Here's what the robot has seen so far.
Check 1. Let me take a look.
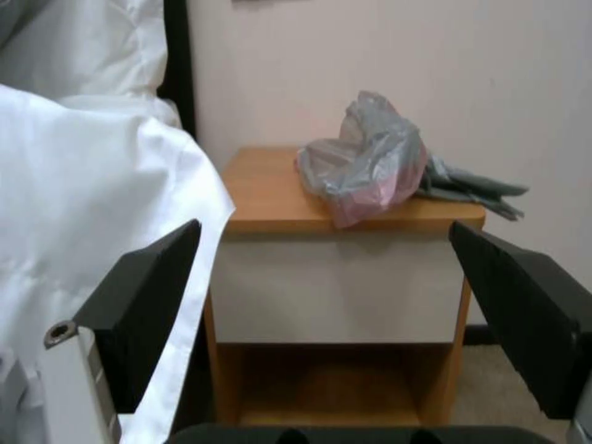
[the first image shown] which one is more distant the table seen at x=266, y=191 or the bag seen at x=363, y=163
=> the table
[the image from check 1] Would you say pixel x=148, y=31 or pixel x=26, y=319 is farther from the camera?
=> pixel x=148, y=31
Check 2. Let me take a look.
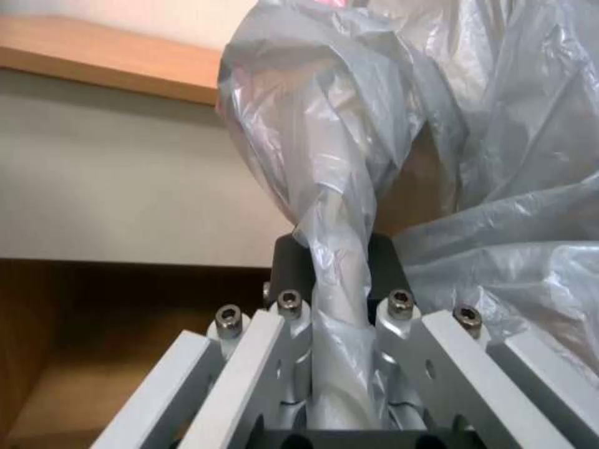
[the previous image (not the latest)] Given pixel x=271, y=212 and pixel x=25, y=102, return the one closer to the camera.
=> pixel x=25, y=102
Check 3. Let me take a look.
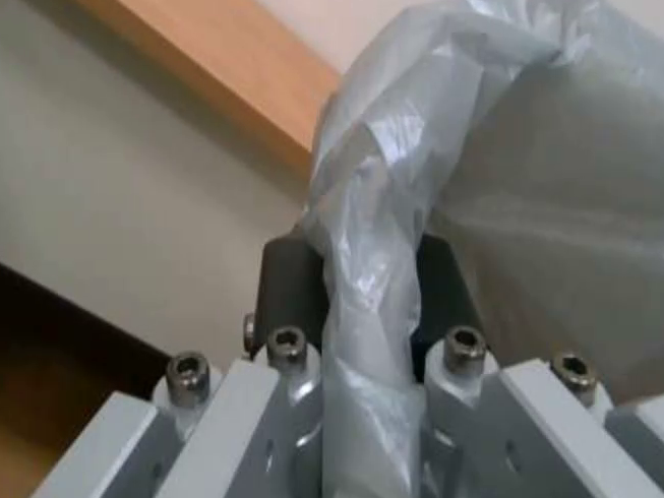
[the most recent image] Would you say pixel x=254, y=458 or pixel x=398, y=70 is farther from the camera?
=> pixel x=398, y=70
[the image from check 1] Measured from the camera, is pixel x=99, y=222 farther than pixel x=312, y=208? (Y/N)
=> N
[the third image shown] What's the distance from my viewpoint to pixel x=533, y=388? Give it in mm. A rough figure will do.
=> approx. 85 mm
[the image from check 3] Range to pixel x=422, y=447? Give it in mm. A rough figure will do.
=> approx. 98 mm
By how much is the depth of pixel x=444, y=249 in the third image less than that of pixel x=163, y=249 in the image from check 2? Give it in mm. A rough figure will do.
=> 211 mm
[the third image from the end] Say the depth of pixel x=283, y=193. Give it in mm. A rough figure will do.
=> approx. 444 mm
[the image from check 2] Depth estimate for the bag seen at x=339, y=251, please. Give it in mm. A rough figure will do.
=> approx. 104 mm
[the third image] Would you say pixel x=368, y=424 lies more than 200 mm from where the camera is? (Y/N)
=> N
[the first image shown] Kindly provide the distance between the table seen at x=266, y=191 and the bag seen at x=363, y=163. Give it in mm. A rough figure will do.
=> approx. 175 mm
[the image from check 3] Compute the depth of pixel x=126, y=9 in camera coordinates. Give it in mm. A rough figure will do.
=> approx. 244 mm
